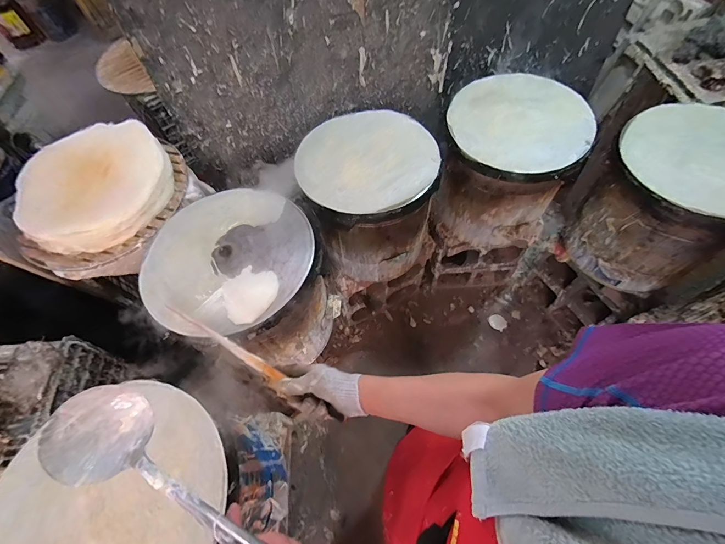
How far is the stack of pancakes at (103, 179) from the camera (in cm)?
89.9
